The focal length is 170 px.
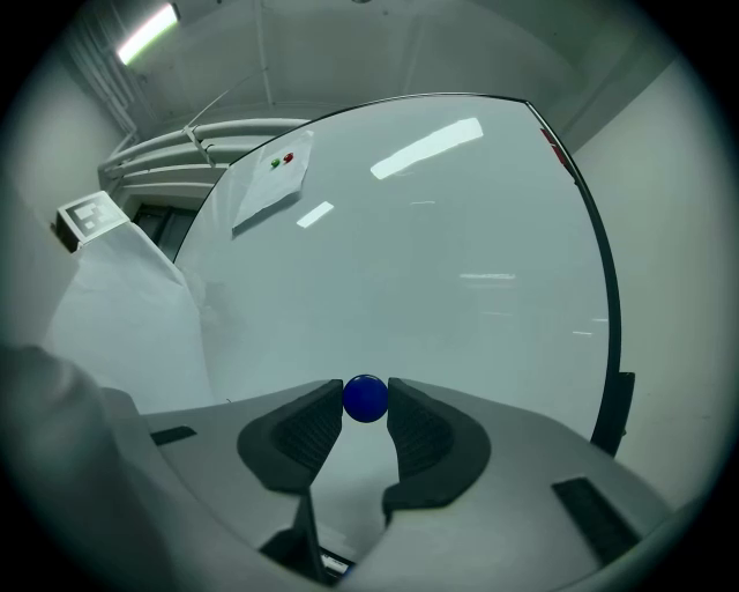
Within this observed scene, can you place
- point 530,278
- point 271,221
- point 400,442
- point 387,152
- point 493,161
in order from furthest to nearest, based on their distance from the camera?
1. point 271,221
2. point 387,152
3. point 493,161
4. point 530,278
5. point 400,442

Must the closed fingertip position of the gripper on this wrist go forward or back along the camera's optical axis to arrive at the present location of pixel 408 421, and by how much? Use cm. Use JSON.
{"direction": "back", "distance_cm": 2.7}

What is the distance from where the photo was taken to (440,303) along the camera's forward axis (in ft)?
0.490

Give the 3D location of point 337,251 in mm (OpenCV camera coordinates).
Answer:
(-38, -51, 207)

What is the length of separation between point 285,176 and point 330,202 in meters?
0.187

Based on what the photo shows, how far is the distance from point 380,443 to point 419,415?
0.322 ft

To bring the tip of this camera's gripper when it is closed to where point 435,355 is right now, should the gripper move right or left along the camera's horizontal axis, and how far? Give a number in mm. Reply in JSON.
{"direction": "right", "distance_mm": 64}

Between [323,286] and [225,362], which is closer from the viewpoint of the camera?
[323,286]

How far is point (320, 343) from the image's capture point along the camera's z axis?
177 mm

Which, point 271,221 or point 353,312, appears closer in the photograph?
point 353,312

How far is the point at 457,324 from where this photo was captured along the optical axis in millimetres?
141

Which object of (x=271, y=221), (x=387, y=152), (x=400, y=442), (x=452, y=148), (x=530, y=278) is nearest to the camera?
(x=400, y=442)

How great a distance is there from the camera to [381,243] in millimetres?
190

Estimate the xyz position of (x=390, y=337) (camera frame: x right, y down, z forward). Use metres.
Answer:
(0.020, 0.040, 0.156)

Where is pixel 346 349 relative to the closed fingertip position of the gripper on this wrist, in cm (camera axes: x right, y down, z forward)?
(-1.5, 0.3, 6.0)

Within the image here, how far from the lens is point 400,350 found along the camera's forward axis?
15.0cm

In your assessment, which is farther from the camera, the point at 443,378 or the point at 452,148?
the point at 452,148

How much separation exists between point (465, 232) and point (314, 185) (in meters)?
0.256

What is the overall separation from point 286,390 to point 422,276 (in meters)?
0.192

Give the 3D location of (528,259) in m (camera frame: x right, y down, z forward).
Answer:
(0.156, -0.033, 0.135)

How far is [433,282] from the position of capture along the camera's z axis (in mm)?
158

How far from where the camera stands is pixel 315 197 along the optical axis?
0.258 meters

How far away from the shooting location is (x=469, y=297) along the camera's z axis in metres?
0.145

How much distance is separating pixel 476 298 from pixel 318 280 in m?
0.169

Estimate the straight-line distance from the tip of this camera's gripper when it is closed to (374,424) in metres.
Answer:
0.073

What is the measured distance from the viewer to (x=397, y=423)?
0.292 ft

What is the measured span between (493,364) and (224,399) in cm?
35.4
